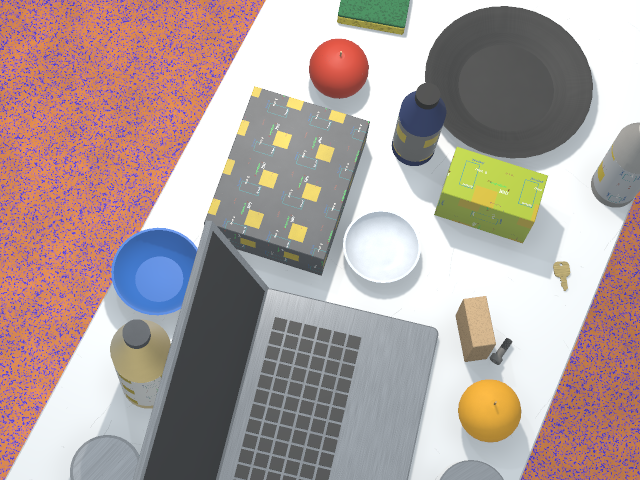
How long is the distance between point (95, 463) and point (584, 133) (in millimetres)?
773

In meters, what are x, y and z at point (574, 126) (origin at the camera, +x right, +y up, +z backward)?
(0.337, 0.150, -1.803)

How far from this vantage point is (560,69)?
184.6cm

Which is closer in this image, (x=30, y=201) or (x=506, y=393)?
(x=506, y=393)

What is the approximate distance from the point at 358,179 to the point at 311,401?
12.10 inches

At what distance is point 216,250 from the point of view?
1.56m

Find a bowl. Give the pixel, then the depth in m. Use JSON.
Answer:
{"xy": [381, 246], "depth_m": 1.751}

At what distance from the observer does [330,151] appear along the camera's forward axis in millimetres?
1729

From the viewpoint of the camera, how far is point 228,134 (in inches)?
70.80

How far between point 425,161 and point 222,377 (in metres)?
0.41

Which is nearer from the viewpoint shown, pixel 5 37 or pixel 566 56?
pixel 566 56

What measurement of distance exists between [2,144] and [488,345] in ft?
3.99

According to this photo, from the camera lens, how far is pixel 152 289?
171.5 centimetres

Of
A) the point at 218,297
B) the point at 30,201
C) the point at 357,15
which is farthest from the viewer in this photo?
the point at 30,201

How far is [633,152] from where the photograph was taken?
1.65 meters

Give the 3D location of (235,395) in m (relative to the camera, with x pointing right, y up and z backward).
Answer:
(-0.103, -0.189, -1.650)

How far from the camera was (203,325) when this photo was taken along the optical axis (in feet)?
5.06

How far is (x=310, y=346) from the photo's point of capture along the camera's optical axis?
169.1 centimetres
